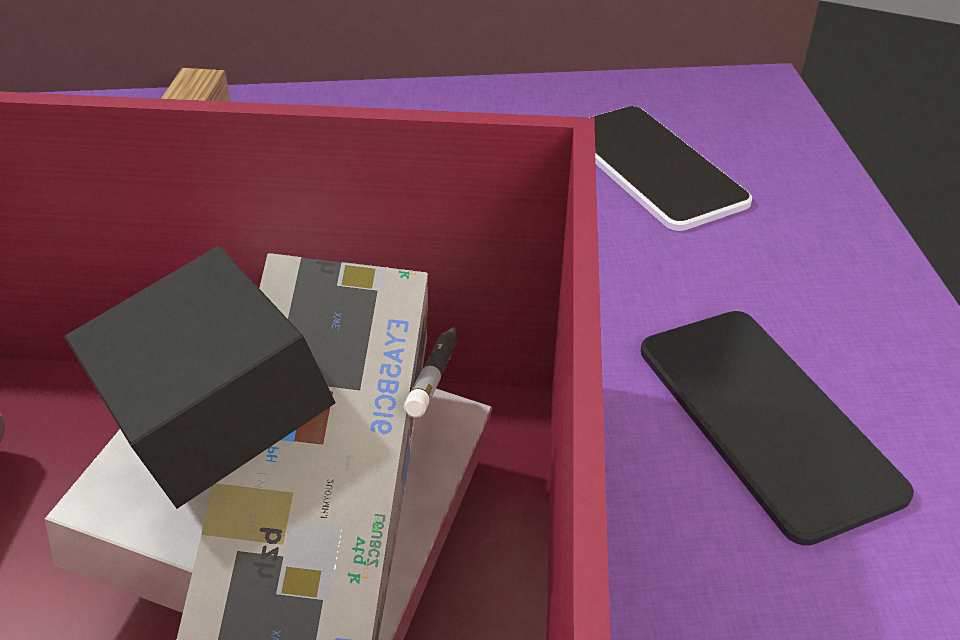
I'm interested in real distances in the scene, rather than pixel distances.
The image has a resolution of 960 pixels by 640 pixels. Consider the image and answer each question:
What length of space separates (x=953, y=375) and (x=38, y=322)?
1.698 ft

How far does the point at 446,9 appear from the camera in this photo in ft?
2.614

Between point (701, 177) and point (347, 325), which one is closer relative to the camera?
point (347, 325)

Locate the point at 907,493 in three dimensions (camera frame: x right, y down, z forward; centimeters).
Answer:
(21.4, 8.7, 50.2)

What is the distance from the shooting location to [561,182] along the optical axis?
0.470 meters

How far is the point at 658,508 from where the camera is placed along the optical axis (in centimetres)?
50.3

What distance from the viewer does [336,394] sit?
0.390 m

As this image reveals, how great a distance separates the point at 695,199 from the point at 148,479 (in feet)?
1.378

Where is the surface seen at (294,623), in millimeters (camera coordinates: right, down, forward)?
(-65, 106, 352)

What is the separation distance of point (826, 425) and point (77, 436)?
39.8 cm

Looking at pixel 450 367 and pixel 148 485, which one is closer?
pixel 148 485

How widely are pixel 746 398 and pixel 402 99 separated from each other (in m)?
0.397

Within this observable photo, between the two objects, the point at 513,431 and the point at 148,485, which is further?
the point at 513,431

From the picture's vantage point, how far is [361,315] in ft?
1.332

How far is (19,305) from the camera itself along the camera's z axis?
21.54 inches

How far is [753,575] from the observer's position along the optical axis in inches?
18.68

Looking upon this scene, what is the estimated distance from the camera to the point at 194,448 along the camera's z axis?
0.358 metres

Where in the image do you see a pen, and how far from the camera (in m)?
(430, 374), 0.405 m
